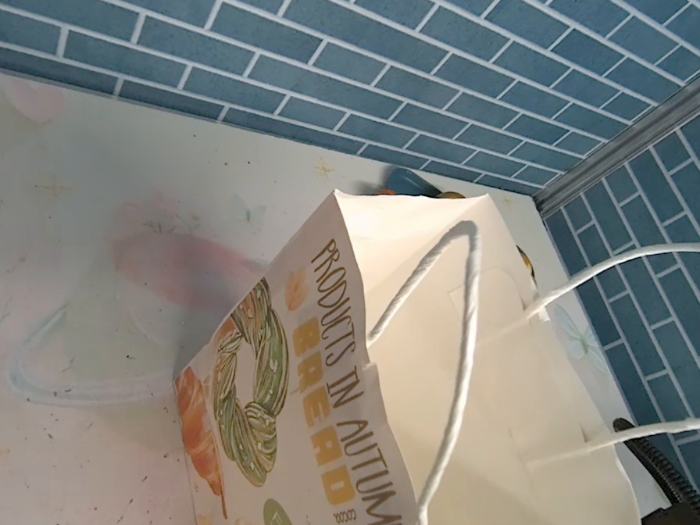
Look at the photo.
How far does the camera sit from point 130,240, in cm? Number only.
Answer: 47.0
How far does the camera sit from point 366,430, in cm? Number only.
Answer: 20.9
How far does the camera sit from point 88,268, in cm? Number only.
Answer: 43.4
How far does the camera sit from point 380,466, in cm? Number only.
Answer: 20.4
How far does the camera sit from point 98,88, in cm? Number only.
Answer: 54.9
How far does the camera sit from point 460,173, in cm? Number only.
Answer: 88.3
